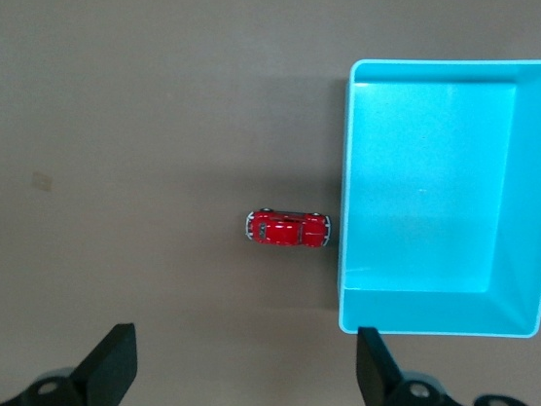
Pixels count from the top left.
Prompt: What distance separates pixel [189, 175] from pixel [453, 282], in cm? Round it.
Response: approx. 41 cm

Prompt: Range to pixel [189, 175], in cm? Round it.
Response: approx. 53 cm

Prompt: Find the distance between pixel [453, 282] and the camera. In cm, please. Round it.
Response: approx. 54 cm

